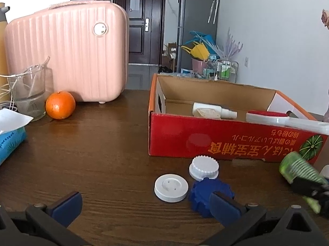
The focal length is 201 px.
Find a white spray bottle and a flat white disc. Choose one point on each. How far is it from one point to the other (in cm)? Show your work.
White spray bottle: at (214, 110), depth ≈ 36.7 cm
Flat white disc: at (170, 187), depth ≈ 23.0 cm
Difference in the image plane ≈ 15.6 cm
Depth difference = 36.7 - 23.0 = 13.7 cm
Distance = √(difference in the image plane² + depth difference²) = √(15.6² + 13.7²) = 20.8 cm
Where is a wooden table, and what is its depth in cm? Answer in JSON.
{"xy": [104, 152], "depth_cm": 29.9}
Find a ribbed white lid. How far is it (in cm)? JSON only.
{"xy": [204, 167], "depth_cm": 25.2}
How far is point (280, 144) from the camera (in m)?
0.264
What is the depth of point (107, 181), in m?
0.249
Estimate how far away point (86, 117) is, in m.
0.397
